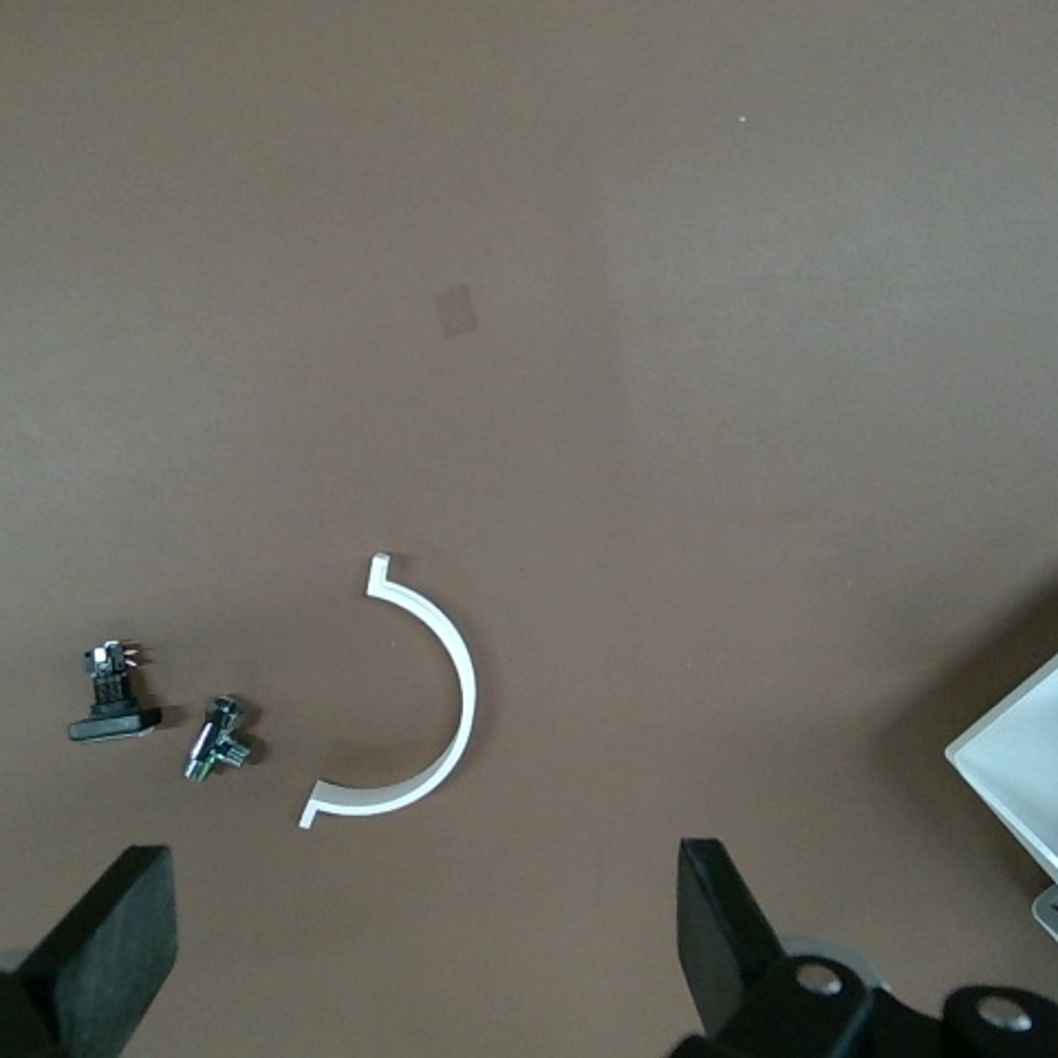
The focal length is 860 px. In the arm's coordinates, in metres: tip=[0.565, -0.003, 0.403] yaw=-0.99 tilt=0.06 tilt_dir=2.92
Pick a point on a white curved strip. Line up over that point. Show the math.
White curved strip: at (329, 799)
Spot straight below the gripper: (497, 552)
Gap right in the picture ≈ -0.117 m
Gap up in the picture ≈ -0.168 m
Picture right, in the arm's axes = (cos(yaw), sin(yaw)) = (cos(-0.99), sin(-0.99)) = (0.549, -0.836)
Picture up, in the arm's axes = (-sin(yaw), cos(yaw)) = (0.836, 0.549)
Move = gap right · picture right + gap up · picture up = -0.117 · (0.549, -0.836) + (-0.168) · (0.836, 0.549) = (-0.205, 0.006) m
Goal = tip + move = (0.565, -0.003) + (-0.205, 0.006) = (0.360, 0.003) m
Length of the move = √((-0.205)² + 0.006²) = 0.205 m
Lined up before the move (within 0.02 m)? 0.205 ≥ 0.02, so no
